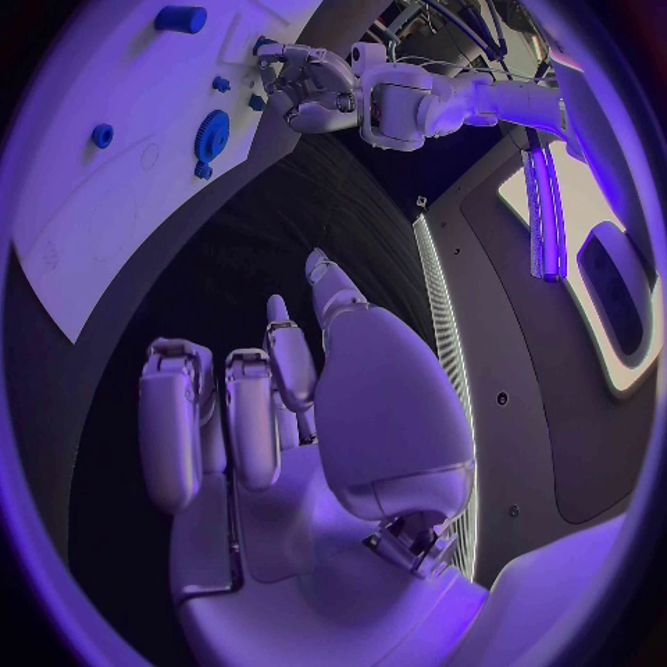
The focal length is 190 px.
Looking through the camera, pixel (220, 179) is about 283mm away.
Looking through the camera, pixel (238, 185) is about 375mm away.
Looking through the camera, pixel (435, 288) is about 1885mm away.
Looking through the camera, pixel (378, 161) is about 2394mm away.
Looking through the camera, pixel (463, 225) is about 1864mm away.
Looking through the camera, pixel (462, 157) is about 2006mm away.
